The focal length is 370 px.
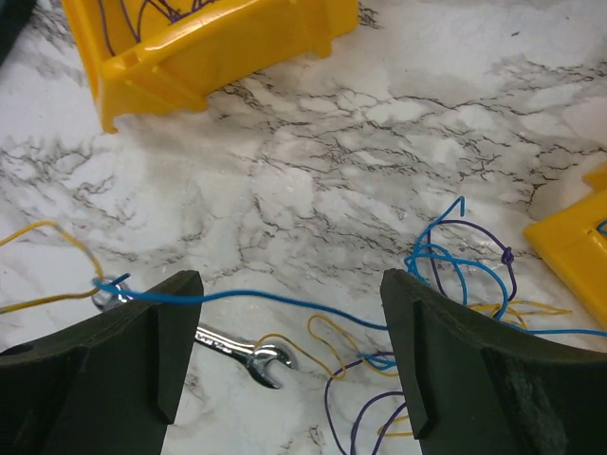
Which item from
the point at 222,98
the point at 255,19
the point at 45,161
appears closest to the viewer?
the point at 255,19

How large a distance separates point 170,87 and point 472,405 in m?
0.201

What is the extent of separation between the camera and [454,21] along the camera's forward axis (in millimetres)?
224

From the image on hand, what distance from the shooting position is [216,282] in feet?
0.818

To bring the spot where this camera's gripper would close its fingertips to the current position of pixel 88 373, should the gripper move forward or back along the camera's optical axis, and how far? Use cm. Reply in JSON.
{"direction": "back", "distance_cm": 7.7}

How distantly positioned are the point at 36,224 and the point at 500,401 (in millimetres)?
318

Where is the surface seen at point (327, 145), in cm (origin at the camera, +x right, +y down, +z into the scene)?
(1.4, -5.3, 23.7)

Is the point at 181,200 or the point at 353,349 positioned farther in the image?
the point at 181,200

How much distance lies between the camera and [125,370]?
87mm

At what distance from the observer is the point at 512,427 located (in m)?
0.060

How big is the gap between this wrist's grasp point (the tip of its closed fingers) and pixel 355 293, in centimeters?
9.4

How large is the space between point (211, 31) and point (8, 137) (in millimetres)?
212

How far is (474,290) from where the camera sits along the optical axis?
22.1 cm

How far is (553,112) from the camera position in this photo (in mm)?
214

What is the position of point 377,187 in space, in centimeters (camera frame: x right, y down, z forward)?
(4.4, -2.6, 23.2)

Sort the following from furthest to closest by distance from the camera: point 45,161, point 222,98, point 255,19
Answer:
point 45,161
point 222,98
point 255,19

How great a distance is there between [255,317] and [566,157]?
0.211 m

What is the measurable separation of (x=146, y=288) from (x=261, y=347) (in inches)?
3.58

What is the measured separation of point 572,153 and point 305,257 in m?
0.168

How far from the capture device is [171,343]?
0.114 metres

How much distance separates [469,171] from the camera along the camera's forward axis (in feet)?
0.729

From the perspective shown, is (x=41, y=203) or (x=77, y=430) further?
(x=41, y=203)

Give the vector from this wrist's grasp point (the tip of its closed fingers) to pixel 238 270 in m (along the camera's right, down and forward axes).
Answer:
(-0.039, 0.008, 0.098)

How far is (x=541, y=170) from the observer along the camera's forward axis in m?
0.215

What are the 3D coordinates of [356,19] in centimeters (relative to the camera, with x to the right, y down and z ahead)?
(3.0, -12.7, 22.4)

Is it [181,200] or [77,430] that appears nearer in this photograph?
[77,430]

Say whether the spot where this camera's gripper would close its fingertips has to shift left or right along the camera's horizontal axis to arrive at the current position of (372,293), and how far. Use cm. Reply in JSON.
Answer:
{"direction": "right", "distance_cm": 4.7}
